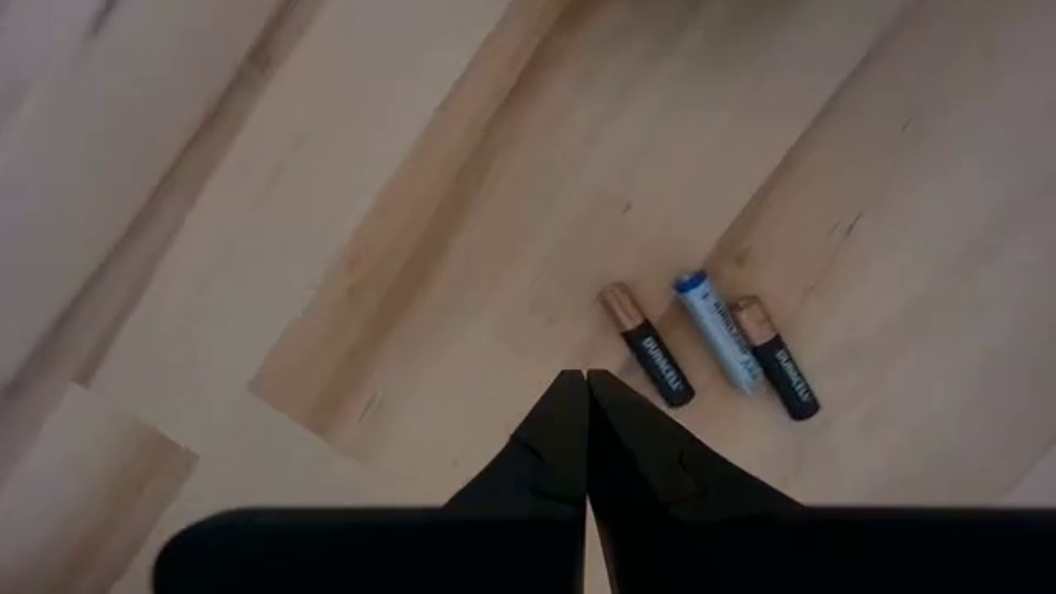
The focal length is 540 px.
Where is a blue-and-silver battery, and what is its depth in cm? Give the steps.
Location: (705, 306)
Edges: (686, 274), (755, 387)
Size in pixels = √((755 - 686)² + (387 - 274)²) = 132 px
True size ≈ 4.2 cm
Distance = focal length × true size / size in pixels = 540 × 4.2 / 132 = 17.2 cm
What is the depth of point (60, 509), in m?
0.174
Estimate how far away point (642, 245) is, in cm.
16.5
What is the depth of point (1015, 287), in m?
0.172
